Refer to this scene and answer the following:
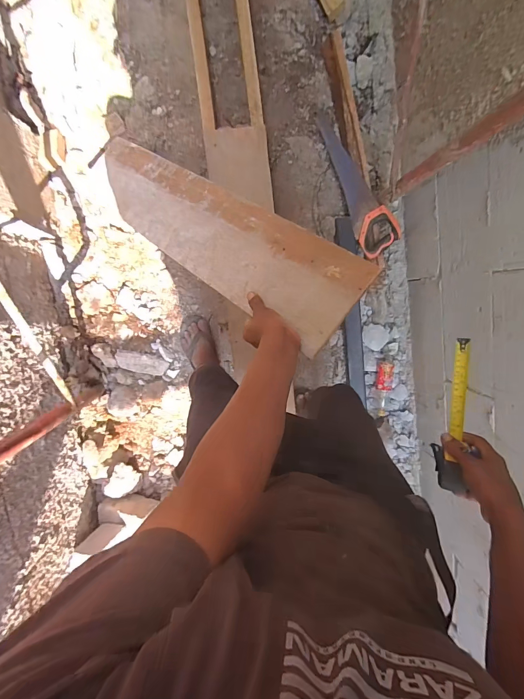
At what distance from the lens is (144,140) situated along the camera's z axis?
1.015 meters

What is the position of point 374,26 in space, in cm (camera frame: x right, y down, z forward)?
(32.7, -93.9, 99.1)

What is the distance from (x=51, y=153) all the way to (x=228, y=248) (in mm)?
738

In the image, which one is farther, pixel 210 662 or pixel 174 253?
pixel 174 253

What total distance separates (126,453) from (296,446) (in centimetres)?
75.9

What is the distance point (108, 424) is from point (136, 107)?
1009 mm

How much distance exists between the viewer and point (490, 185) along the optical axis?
722mm

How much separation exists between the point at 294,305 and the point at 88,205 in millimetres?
851

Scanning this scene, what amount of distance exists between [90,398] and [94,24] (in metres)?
1.116

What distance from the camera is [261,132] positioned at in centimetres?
92.8

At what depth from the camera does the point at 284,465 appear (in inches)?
26.51

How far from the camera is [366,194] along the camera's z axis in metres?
1.061

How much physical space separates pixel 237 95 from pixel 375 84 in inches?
16.48

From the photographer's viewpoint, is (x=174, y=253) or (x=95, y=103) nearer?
(x=174, y=253)

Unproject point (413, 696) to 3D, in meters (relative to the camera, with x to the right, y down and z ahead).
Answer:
(0.086, 0.198, 0.194)

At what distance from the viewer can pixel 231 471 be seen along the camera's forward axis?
1.118 feet

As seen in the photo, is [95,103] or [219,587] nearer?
[219,587]

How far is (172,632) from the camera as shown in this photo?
176 mm

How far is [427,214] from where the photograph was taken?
95.5 centimetres

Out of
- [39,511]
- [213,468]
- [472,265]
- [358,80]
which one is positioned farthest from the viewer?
[358,80]

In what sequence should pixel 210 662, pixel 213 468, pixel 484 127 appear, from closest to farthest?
pixel 210 662, pixel 213 468, pixel 484 127

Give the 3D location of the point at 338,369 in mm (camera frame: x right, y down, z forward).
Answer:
(268, 71, 1192)

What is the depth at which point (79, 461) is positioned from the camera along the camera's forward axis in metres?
1.128
